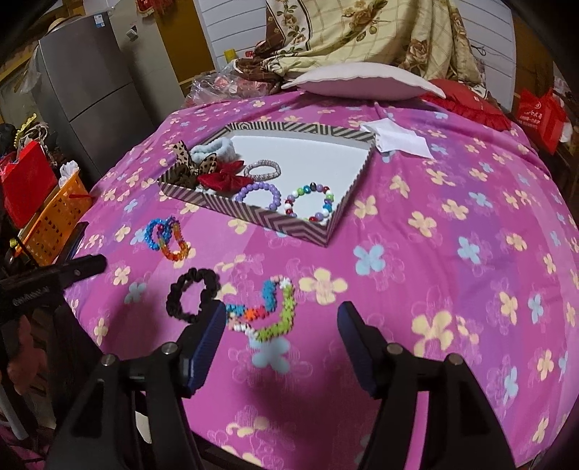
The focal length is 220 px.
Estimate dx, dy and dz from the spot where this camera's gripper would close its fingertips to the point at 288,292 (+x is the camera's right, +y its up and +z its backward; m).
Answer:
(0.008, -0.006, -0.078)

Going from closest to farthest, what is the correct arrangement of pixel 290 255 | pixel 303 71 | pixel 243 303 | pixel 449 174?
1. pixel 243 303
2. pixel 290 255
3. pixel 449 174
4. pixel 303 71

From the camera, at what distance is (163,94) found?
4.084ft

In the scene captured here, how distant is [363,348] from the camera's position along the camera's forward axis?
0.08m

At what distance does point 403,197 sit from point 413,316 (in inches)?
6.22

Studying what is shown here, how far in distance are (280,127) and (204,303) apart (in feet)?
1.17

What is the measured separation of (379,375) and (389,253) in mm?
173

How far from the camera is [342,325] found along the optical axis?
0.11 m

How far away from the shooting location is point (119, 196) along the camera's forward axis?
0.43m

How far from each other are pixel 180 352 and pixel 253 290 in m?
0.15

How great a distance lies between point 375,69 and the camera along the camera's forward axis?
387 mm

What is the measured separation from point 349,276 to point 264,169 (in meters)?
0.23

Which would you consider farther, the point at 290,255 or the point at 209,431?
the point at 290,255

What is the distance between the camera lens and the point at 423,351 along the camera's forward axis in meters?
0.15

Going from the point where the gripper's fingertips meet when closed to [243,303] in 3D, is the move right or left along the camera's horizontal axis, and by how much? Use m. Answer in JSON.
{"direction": "left", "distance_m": 0.037}

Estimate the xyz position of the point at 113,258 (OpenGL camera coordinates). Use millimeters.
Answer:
(-285, -19, -305)

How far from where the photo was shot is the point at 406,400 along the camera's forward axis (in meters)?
0.05

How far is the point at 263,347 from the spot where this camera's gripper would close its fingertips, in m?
0.08

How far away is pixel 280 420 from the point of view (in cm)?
14.1

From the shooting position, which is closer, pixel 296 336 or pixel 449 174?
pixel 296 336

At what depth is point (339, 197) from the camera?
275mm

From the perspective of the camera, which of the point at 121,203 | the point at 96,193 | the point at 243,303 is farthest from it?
the point at 96,193

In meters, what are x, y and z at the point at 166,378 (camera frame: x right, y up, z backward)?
(-0.038, -0.044, -0.058)

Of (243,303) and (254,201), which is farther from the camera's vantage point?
(254,201)

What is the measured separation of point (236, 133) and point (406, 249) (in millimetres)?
440

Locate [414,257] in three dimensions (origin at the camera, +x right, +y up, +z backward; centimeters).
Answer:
(14.2, -1.1, -20.2)

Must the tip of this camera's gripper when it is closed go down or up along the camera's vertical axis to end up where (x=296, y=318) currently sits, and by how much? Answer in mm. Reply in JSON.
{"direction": "down", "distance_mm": 29}
